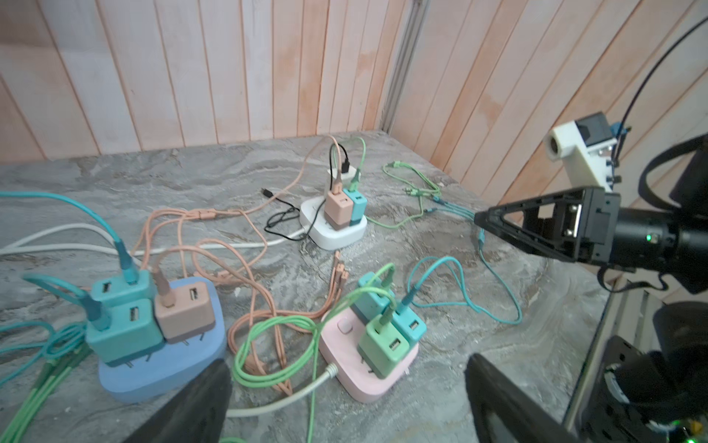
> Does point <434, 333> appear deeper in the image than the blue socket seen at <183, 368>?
yes
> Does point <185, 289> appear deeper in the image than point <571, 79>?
no
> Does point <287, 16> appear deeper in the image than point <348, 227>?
yes
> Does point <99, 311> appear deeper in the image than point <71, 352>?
no
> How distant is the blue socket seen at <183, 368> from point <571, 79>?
80.7 centimetres
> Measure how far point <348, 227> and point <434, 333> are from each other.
19.0 centimetres
